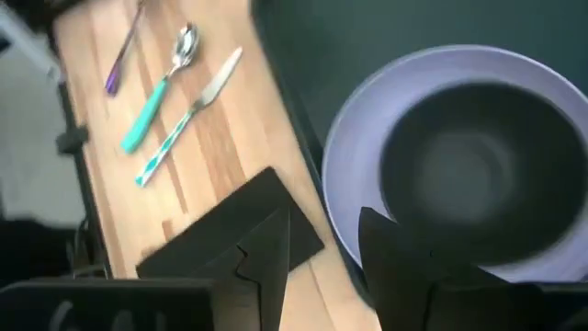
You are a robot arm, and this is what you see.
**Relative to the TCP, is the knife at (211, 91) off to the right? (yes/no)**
No.

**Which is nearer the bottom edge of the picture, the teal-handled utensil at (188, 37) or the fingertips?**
The fingertips.

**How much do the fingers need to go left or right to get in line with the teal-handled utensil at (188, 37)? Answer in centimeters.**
Left: 15.6 cm.

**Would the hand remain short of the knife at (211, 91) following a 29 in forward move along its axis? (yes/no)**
No.

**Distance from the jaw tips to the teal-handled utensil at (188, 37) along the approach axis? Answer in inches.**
Approximately 13.6 in.

